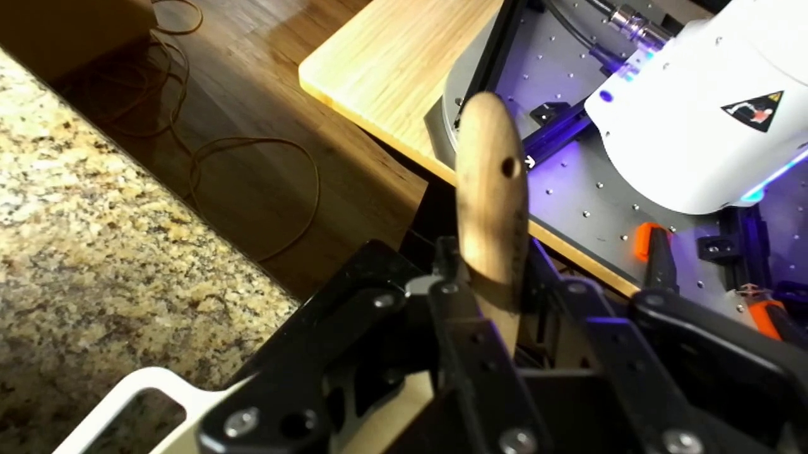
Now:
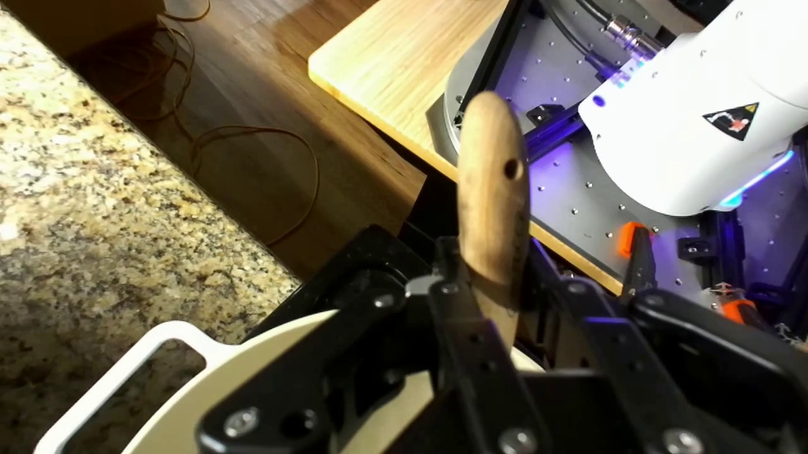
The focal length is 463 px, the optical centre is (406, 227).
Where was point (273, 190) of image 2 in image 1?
[274, 201]
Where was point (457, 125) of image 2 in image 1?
[457, 128]
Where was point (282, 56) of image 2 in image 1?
[277, 65]
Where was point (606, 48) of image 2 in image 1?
[611, 40]
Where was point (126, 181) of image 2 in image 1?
[111, 205]
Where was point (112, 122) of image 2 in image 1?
[95, 144]
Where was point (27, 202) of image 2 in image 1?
[7, 233]
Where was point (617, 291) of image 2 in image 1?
[631, 295]
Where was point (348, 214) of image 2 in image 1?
[351, 222]
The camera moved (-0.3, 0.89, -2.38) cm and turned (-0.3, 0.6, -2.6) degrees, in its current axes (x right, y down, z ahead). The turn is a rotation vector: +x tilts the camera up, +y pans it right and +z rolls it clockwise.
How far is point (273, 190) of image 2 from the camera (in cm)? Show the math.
Same point in image 1: (274, 201)
Lens distortion: small
Corrected for the turn = (274, 201) rotated by (0.3, -0.6, 2.6) degrees = (270, 192)
Parallax in x = 270 - 273 = -3 px, too small to triangulate
Estimated depth ≈ 138.6 cm
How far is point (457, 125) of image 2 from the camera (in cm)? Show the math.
Same point in image 1: (457, 128)
Lens distortion: small
Corrected for the turn = (457, 128) rotated by (0.3, -0.6, 2.6) degrees = (457, 128)
Parallax in y = 128 - 125 = 3 px, too small to triangulate
Estimated depth ≈ 46.5 cm
